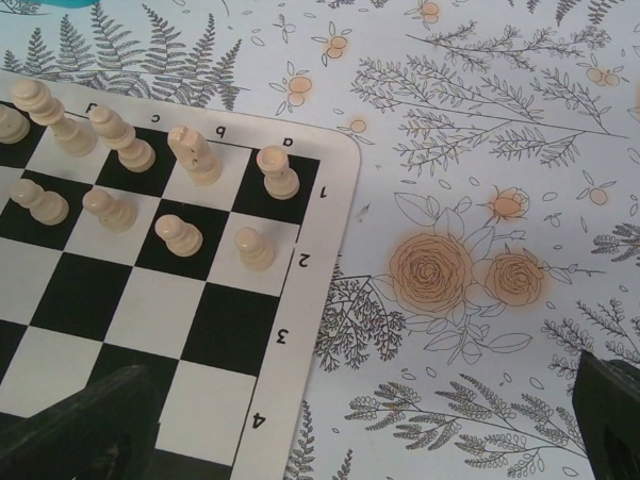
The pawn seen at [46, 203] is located 206mm from the end effector's fingertips.
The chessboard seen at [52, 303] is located 192mm from the end effector's fingertips.
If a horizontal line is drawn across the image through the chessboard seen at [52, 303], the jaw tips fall below it.
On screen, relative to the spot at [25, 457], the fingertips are higher.
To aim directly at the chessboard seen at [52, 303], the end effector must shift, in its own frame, down.
